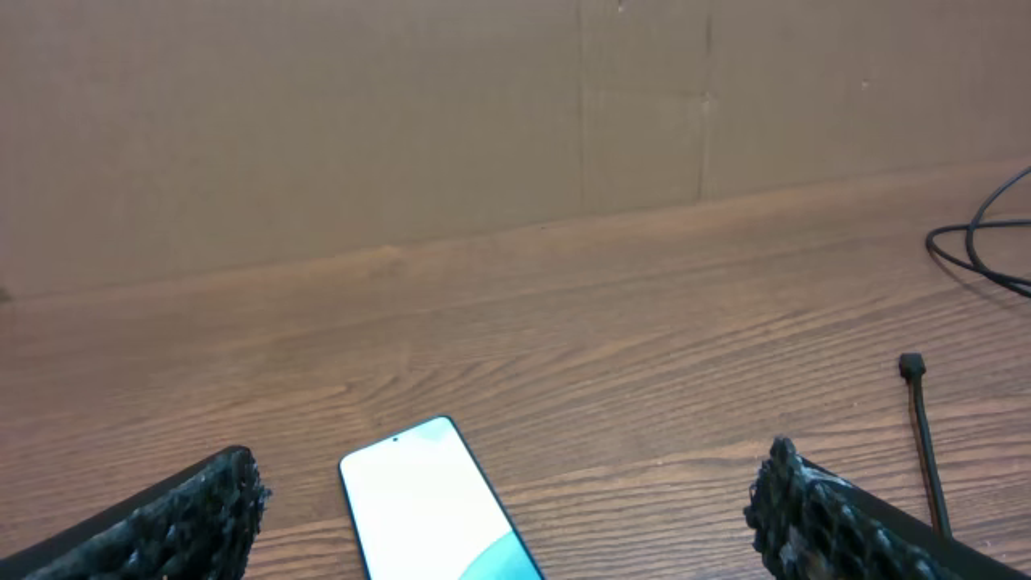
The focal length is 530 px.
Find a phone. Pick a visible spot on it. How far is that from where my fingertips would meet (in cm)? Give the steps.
Where the fingertips would meet: at (511, 476), depth ≈ 9.5 cm
Phone: at (435, 530), depth ≈ 27.3 cm
Forward = object depth - fingertip depth = 27.3 - 9.5 = 17.8 cm
Right of the fingertips ≈ -4.1 cm
Down from the fingertips ≈ 9.2 cm
Distance = sqrt(forward^2 + right^2 + down^2) = sqrt(17.8^2 + (-4.1)^2 + 9.2^2) = 20.5 cm
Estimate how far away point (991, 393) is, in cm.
32.7
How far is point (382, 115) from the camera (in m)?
0.563
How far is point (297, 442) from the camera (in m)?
0.354
